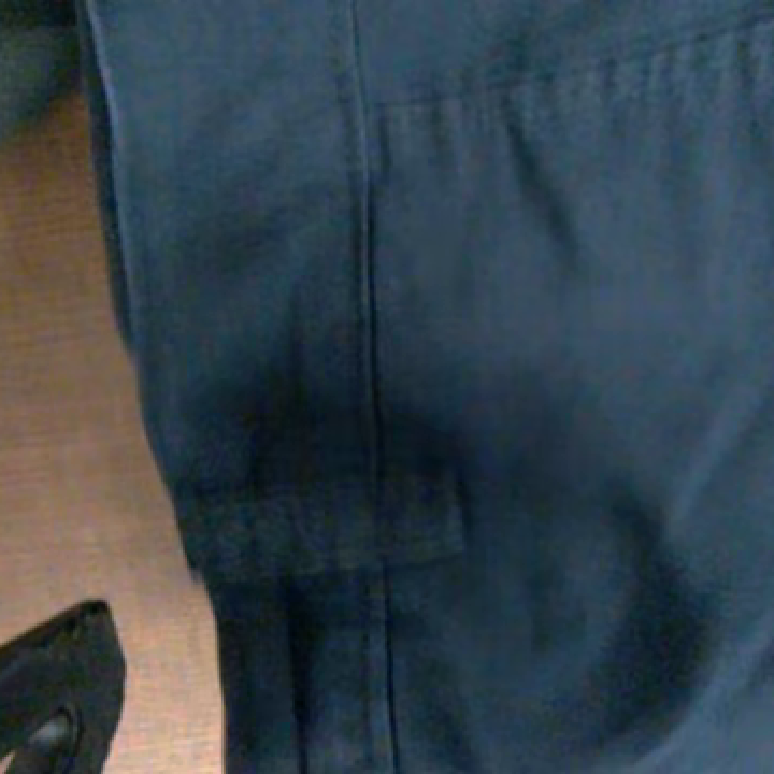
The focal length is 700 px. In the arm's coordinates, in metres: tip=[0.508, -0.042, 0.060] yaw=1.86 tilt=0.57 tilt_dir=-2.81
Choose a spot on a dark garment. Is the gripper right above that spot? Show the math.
Dark garment: at (637, 291)
Spot straight below the gripper: (466, 568)
Gap right in the image ≈ 0.039 m
Gap up in the image ≈ 0.064 m
Image right, in the arm's axes = (cos(yaw), sin(yaw)) = (cos(1.86), sin(1.86)) = (-0.285, 0.958)
Image up, in the arm's axes = (-sin(yaw), cos(yaw)) = (-0.958, -0.285)
Move = gap right × image right + gap up × image up = 0.039 × (-0.285, 0.958) + 0.064 × (-0.958, -0.285) = (-0.072, 0.019) m
New position = tip + move = (0.508, -0.042) + (-0.072, 0.019) = (0.436, -0.023) m
Length of the move = √((-0.072)² + 0.019²) = 0.074 m
Lined up (within 0.02 m)? 0.074 ≥ 0.02, so no
